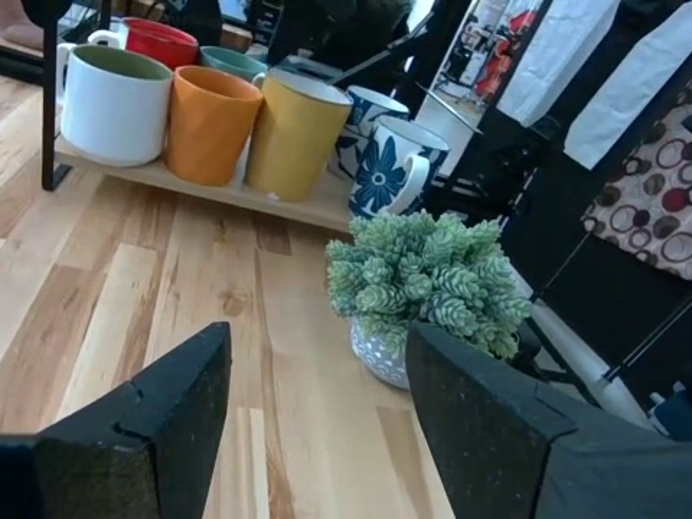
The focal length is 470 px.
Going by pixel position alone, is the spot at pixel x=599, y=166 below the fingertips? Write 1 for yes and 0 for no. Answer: 0.
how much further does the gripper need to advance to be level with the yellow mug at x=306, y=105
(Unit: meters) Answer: 0.369 meters from the fingertips.
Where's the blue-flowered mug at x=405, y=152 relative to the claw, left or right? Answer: For the blue-flowered mug at x=405, y=152, it's right.
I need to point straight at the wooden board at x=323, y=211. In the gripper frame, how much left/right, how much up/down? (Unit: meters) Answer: It's 0.035 meters to the right and 0.069 meters down in the gripper's frame.
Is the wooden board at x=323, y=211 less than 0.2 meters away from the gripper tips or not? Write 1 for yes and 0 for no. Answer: 0
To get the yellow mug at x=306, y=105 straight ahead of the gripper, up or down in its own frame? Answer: In the tool frame, pointing straight at the yellow mug at x=306, y=105 requires the gripper to move up.
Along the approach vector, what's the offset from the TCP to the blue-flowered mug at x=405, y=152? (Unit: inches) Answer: I'd say 15.2 inches.
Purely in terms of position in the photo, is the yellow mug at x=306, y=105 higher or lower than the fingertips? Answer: In the photo, the yellow mug at x=306, y=105 appears higher than the fingertips.
